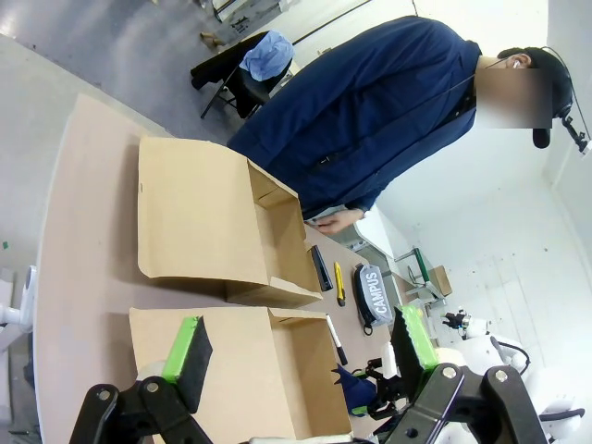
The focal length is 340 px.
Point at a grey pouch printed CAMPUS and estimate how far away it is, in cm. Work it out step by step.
Pixel: (375, 295)
Edges: (361, 264), (378, 325)
Size in pixels = √((378 - 361)² + (325 - 264)²) = 63 px
Real size ≈ 21.0 cm
Distance from the camera = focal length × real size / size in pixels = 340 × 21.0 / 63 = 113.3 cm
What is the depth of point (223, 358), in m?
0.370
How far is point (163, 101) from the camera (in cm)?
180.0
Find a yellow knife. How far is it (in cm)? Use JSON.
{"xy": [339, 282], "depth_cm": 94.3}
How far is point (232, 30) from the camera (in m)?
2.492
